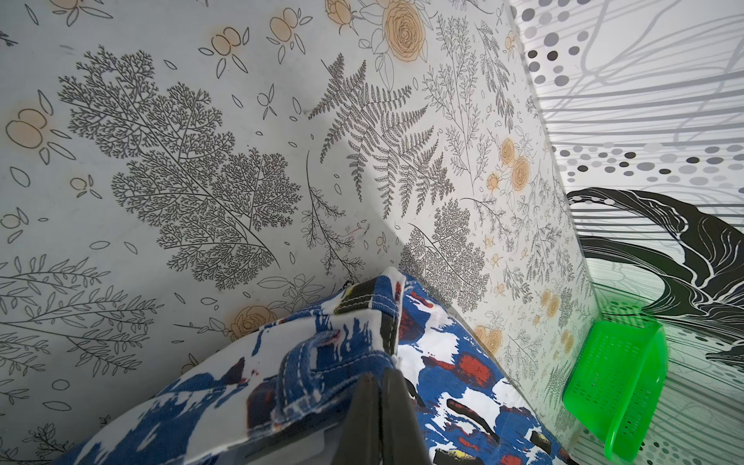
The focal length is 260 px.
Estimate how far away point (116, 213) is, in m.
0.139
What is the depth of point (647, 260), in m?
0.444
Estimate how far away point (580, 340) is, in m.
0.591
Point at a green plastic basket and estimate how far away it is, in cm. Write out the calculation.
Location: (616, 383)
Edges: (595, 435), (638, 327)
Apparent size = sqrt((638 - 595)^2 + (435 - 327)^2) = 116 px
Actual size ≈ 22.4 cm
Distance from the camera = focal length * actual size / apparent size = 260 * 22.4 / 116 = 50.2 cm
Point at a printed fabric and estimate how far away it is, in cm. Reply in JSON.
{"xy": [481, 427], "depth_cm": 26.6}
